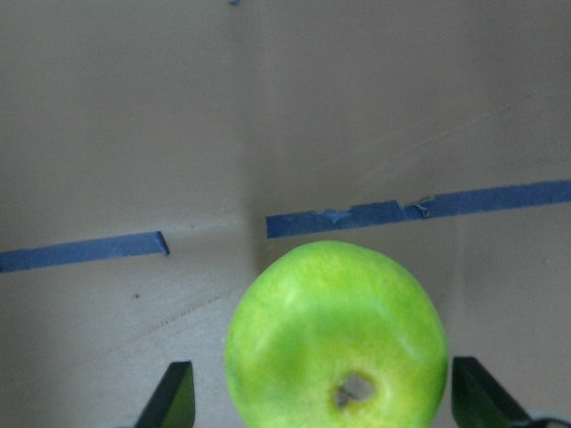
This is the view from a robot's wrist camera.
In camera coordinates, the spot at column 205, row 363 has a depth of 20 cm.
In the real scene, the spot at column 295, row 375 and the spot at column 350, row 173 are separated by 9 cm, point to point.
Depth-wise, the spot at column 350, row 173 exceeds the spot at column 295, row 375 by 6 cm.
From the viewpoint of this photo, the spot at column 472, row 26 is 18 cm away.
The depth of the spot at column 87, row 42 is 19 cm.
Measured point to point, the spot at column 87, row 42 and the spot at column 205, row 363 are 16 cm apart.
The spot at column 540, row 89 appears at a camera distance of 18 cm.
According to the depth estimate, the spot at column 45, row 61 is 20 cm from the camera.
